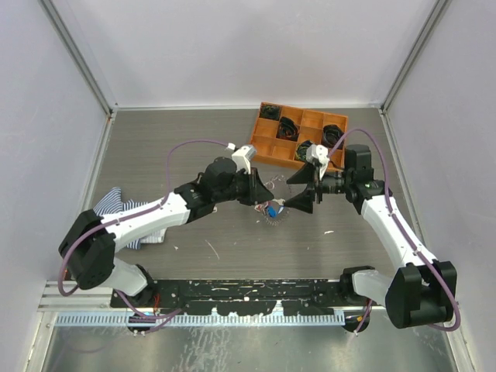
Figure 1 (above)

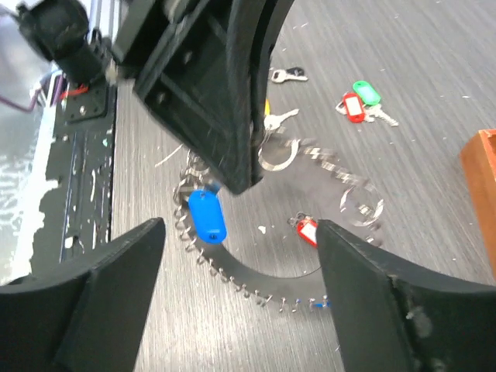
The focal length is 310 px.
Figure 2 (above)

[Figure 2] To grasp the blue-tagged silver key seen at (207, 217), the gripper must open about 2 cm.
